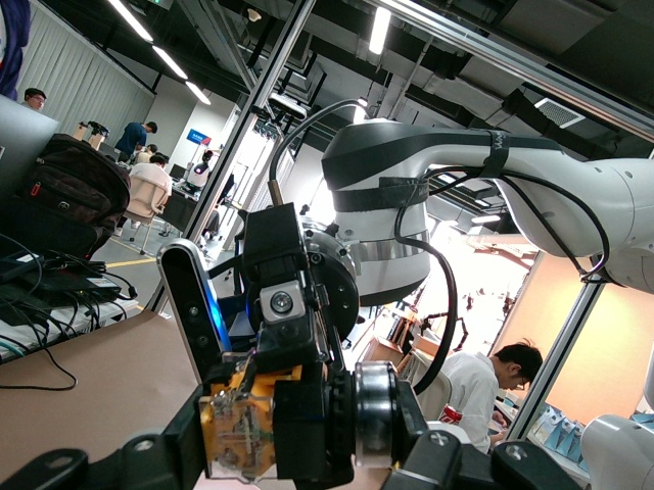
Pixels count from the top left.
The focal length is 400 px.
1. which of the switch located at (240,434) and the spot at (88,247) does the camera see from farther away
spot at (88,247)
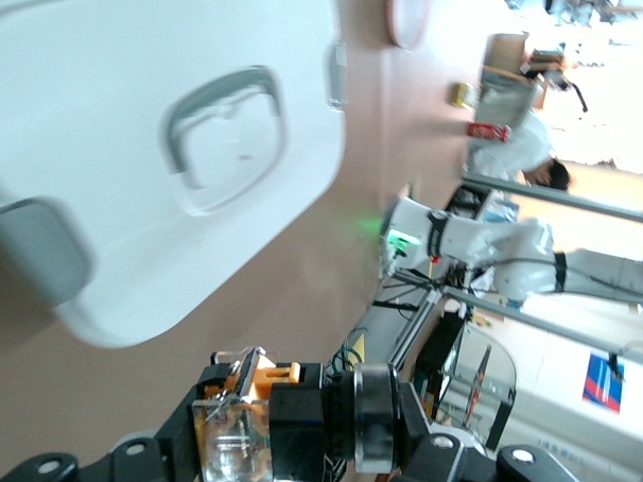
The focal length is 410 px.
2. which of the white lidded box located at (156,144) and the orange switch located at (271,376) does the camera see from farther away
white lidded box
